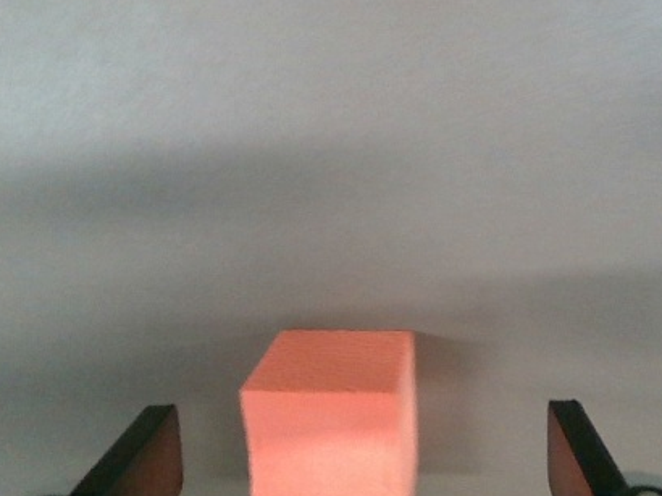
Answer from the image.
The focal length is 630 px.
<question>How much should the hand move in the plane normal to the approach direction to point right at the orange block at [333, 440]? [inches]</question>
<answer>left 0.6, down 1.5</answer>
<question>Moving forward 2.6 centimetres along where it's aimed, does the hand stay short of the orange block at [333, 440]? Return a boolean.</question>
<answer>true</answer>
